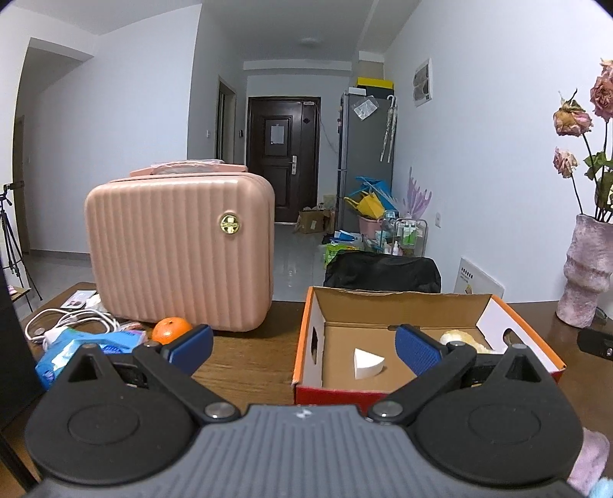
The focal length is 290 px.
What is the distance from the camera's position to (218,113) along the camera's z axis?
3231 mm

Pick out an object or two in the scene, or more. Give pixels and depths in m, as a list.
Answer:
- orange (171, 330): 0.341 m
- pink suitcase (180, 249): 0.370 m
- white wedge sponge (367, 363): 0.341 m

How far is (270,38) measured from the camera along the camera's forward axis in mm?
2892

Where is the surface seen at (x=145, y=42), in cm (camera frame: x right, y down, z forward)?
(-160.8, -215.5, 193.0)

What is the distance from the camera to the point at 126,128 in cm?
221.7

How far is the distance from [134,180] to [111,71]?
3.027 meters

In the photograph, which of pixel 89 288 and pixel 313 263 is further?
pixel 313 263

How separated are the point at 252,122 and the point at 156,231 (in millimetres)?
4520

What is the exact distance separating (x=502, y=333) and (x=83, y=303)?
2.540 ft

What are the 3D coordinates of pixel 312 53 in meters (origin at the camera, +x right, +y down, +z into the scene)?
(0.107, -2.938, 3.393)

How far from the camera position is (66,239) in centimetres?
257.2

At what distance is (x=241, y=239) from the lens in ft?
1.205

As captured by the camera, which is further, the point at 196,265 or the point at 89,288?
the point at 89,288

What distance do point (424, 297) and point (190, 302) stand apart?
365 mm

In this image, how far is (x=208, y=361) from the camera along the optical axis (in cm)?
35.7

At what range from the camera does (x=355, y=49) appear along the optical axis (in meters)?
3.100

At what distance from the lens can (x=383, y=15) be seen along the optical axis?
1.946 meters

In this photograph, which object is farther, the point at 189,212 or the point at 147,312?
the point at 147,312
